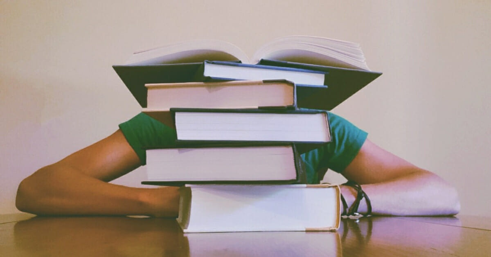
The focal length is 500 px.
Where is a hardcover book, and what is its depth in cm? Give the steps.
Pixel: (268, 59)
Edge pixels: (115, 65), (380, 73)
Apparent size = √((380 - 115)² + (73 - 65)²) = 265 px
Actual size ≈ 32.1 cm
Depth = focal length · actual size / apparent size = 500 · 32.1 / 265 = 60.6 cm
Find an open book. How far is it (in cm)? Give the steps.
Pixel: (267, 51)
Edge pixels: (129, 57), (361, 51)
Apparent size = √((361 - 129)² + (57 - 51)²) = 232 px
Actual size ≈ 27.7 cm
Depth = focal length · actual size / apparent size = 500 · 27.7 / 232 = 59.7 cm
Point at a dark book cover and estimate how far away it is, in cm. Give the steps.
Pixel: (305, 93)
Edge pixels: (114, 69), (379, 75)
Apparent size = √((379 - 114)² + (75 - 69)²) = 265 px
Actual size ≈ 33.4 cm
Depth = focal length · actual size / apparent size = 500 · 33.4 / 265 = 63.0 cm
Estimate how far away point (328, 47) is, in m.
0.60
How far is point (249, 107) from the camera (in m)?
0.57
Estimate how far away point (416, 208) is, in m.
0.81
